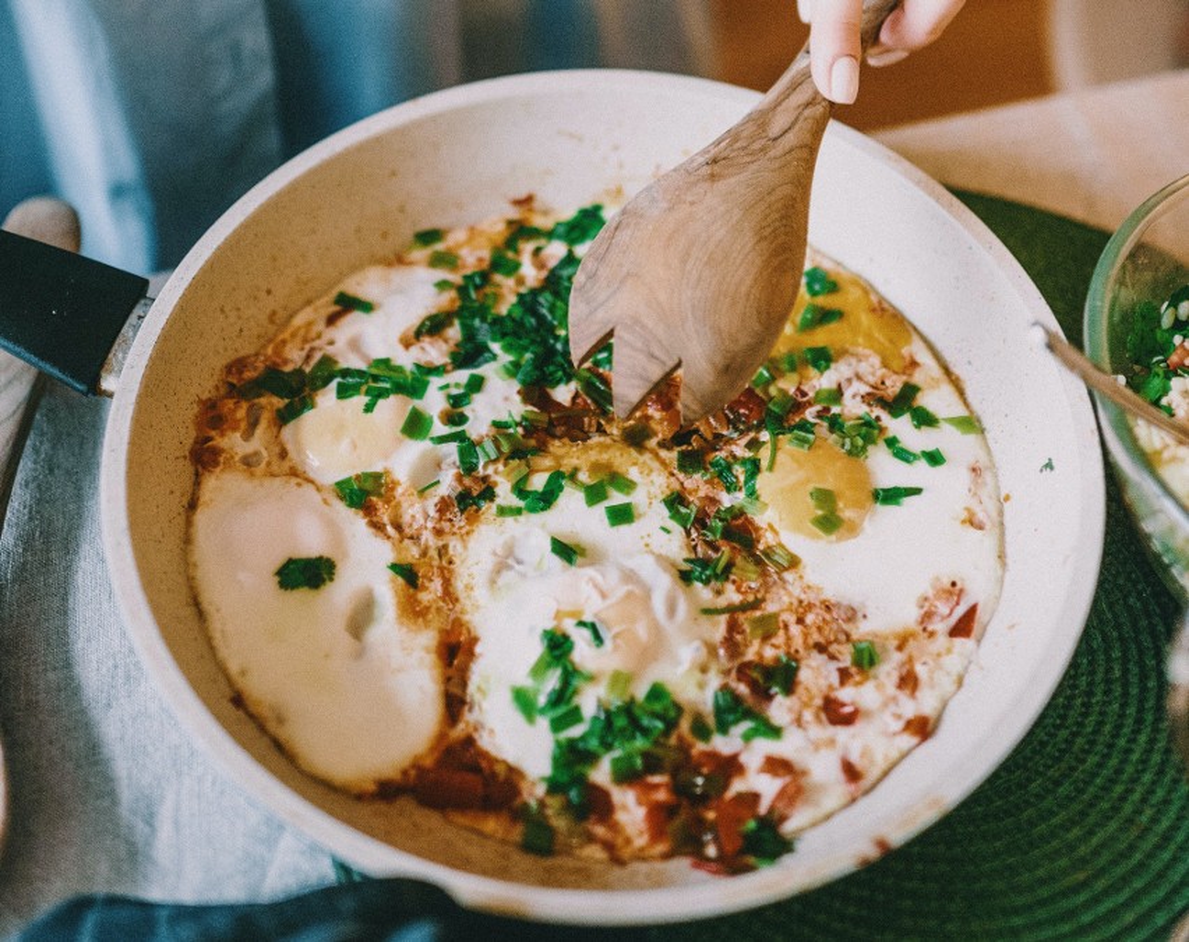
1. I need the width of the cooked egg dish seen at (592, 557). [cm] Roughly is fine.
Maybe 21 centimeters.
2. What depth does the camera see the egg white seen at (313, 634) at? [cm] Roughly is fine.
Roughly 40 centimeters.
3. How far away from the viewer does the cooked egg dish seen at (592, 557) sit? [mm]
I'd estimate 418 millimeters.
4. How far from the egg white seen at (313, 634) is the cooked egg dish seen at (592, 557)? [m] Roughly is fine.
Best guess: 0.07 meters.
